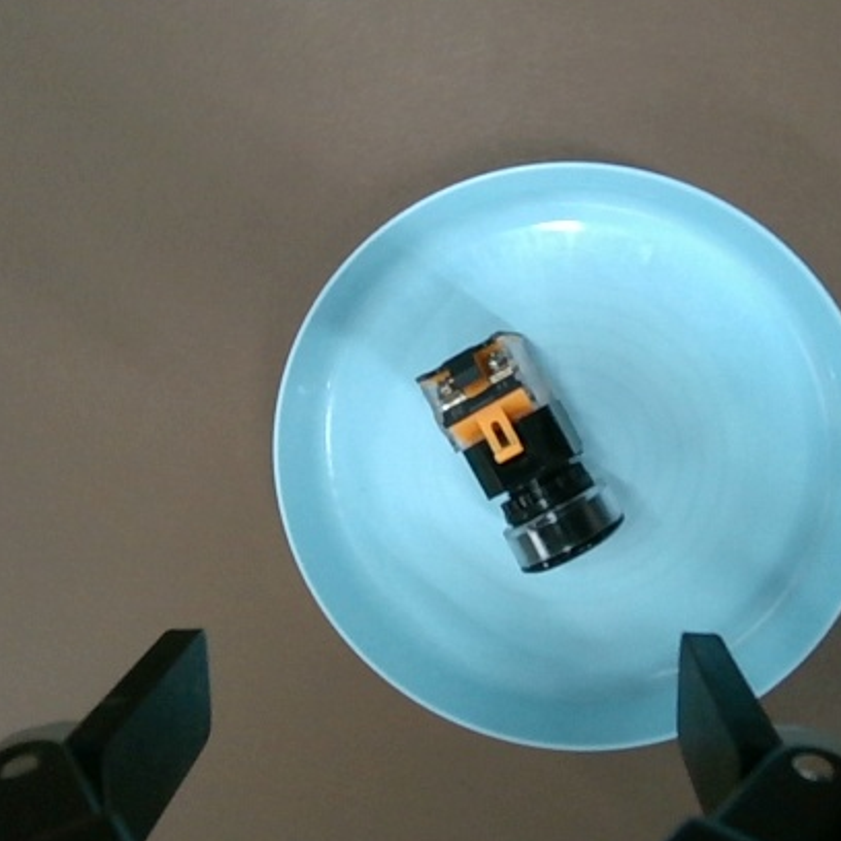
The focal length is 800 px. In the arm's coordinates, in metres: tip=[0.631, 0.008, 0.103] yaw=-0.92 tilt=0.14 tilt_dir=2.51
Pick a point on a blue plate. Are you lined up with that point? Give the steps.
Blue plate: at (699, 355)
Spot straight below the gripper: (504, 521)
Gap right in the image ≈ 0.061 m
Gap up in the image ≈ 0.055 m
Image right, in the arm's axes = (cos(yaw), sin(yaw)) = (cos(-0.92), sin(-0.92)) = (0.606, -0.796)
Image up, in the arm's axes = (-sin(yaw), cos(yaw)) = (0.796, 0.606)
Move = gap right * image right + gap up * image up = 0.061 * (0.606, -0.796) + 0.055 * (0.796, 0.606) = (0.081, -0.015) m
Goal = tip + move = (0.631, 0.008) + (0.081, -0.015) = (0.712, -0.007) m
Distance to move = sqrt(0.081^2 + (-0.015)^2) = 0.082 m
Lined up (within 0.02 m)? 0.082 >= 0.02, so no
